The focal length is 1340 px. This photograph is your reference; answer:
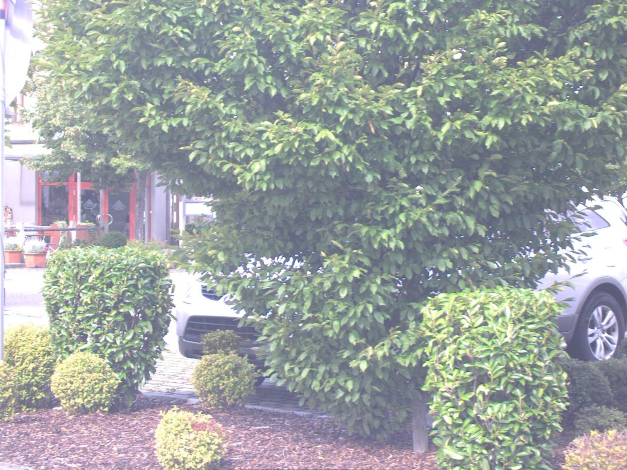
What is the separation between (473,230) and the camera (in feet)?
21.4

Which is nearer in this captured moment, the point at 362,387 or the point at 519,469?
the point at 519,469

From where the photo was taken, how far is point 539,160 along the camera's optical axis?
21.9 feet

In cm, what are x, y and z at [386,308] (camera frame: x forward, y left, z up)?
(657, -36, -35)

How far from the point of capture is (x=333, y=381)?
22.8 feet

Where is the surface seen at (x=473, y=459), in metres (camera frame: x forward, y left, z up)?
(6.19, -0.73, -1.03)

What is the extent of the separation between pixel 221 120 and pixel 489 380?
170cm

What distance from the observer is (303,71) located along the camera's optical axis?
19.8 ft

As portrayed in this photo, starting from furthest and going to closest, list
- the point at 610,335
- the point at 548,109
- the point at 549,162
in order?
the point at 610,335, the point at 549,162, the point at 548,109

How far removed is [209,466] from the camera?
697cm

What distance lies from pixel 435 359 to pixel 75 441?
2944 mm

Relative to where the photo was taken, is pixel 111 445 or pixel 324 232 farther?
pixel 111 445

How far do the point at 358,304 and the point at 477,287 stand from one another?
62 cm

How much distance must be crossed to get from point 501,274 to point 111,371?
3.26 meters

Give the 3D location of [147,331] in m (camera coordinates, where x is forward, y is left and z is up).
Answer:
(9.47, 1.18, -0.68)

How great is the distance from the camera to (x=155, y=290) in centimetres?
943

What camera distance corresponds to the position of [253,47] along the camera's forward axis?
602 centimetres

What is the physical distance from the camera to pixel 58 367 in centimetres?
1027

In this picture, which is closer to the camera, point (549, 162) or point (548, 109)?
point (548, 109)

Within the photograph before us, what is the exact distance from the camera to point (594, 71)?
20.9 ft

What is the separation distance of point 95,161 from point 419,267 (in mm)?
28311

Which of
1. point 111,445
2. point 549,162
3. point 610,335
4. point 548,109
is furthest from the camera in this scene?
point 610,335

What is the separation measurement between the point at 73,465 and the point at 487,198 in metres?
2.97
